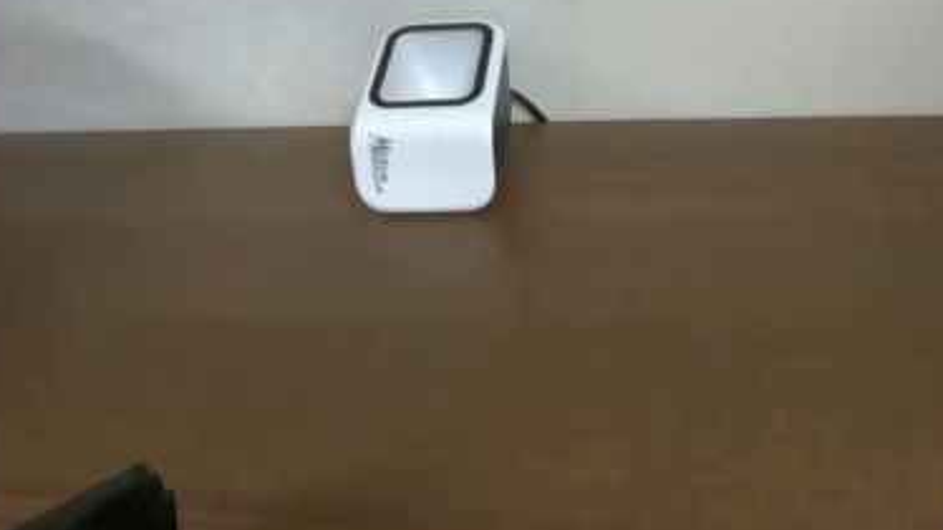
| the scanner at pixel [434, 117] left/right of gripper | left |
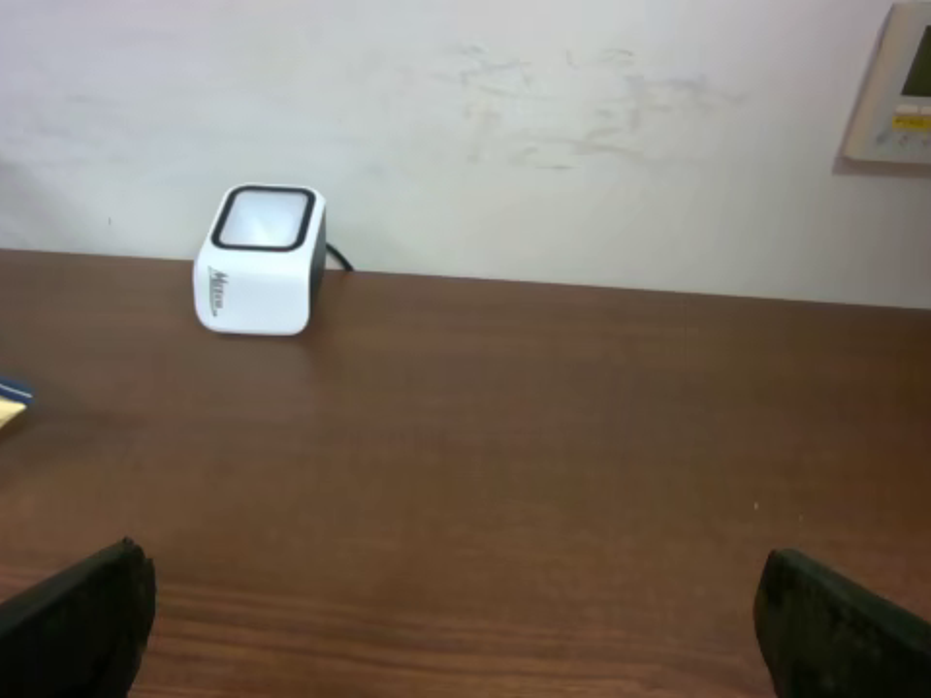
| the white scanner at pixel [258, 260] left/right of gripper | left |
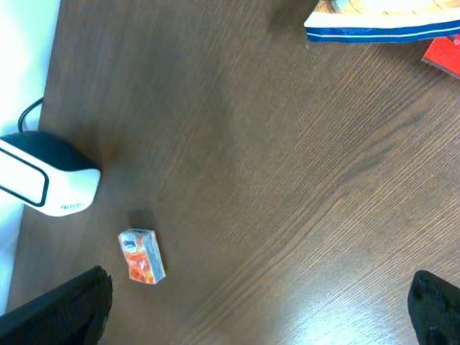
| the blue-edged packet at pixel [415, 19] left/right of gripper | right |
